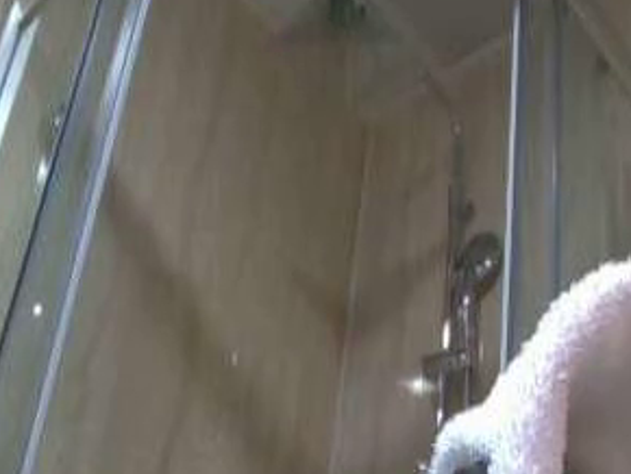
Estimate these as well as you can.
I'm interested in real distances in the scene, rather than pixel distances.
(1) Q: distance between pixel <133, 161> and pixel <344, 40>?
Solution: 60.6 centimeters.
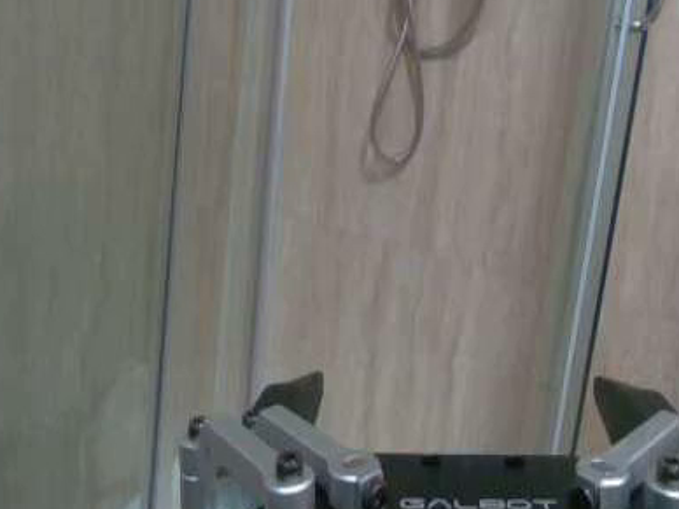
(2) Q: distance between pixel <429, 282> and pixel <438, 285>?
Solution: 2.2 centimeters.
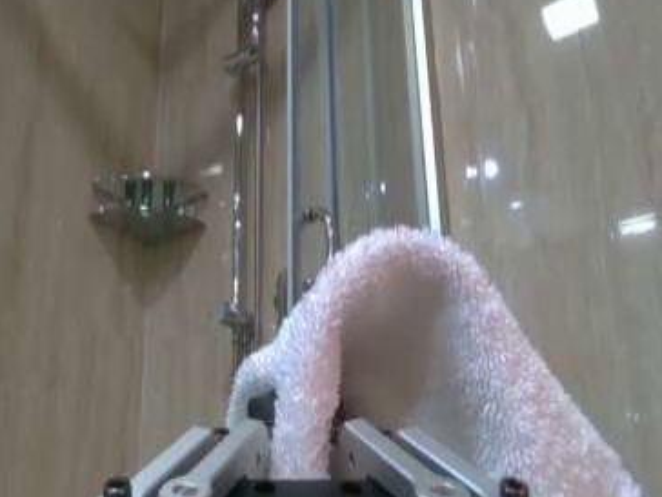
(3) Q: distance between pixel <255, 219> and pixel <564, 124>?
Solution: 73.0 centimeters.
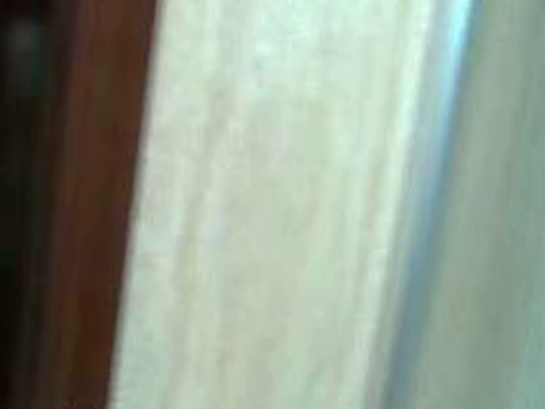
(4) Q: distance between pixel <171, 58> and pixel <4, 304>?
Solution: 19.9 centimeters.
